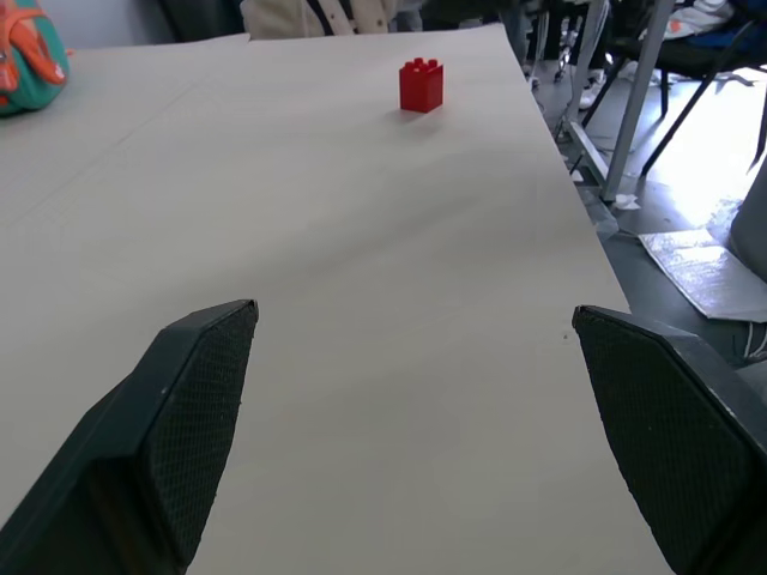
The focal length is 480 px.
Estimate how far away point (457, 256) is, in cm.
27.0
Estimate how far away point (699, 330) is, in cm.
111.0
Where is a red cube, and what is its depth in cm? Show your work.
Pixel: (422, 78)
Edges: (421, 58), (421, 112)
Apparent size = 112 − 58 = 54 px
Physical size ≈ 4.8 cm
Distance from the camera = focal length × physical size / apparent size = 480 × 4.8 / 54 = 42.7 cm
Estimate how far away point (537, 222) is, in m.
0.29
